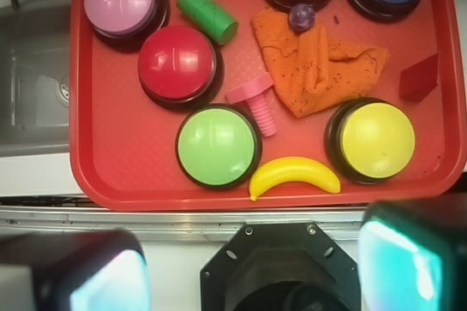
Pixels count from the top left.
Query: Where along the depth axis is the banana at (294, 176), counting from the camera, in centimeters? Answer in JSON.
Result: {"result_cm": 27.3}
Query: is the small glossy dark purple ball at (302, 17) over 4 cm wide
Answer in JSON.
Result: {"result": false}
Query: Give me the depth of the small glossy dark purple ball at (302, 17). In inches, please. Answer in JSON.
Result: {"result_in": 10.6}
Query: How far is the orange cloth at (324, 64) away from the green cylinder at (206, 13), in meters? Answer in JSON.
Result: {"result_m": 0.123}
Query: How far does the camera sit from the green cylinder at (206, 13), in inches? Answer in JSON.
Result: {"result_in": 10.6}
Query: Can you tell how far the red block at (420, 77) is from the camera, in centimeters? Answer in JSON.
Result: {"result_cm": 26.7}
